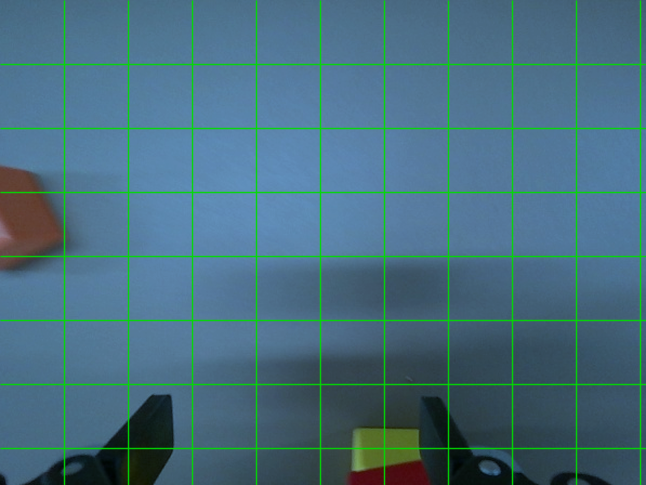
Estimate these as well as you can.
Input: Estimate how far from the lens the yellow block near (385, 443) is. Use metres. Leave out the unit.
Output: 0.260
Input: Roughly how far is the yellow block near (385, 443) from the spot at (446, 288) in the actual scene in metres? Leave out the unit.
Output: 0.105
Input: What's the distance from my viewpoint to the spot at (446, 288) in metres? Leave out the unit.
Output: 0.269
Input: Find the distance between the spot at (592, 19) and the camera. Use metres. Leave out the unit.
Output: 0.257
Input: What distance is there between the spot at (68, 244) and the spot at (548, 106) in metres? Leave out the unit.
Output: 0.318
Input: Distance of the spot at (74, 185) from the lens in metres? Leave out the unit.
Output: 0.268
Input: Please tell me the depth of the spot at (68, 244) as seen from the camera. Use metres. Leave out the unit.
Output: 0.270
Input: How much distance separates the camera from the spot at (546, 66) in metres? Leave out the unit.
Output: 0.259
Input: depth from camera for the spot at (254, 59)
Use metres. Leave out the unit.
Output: 0.262
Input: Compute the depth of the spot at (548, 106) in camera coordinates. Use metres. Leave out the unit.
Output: 0.261
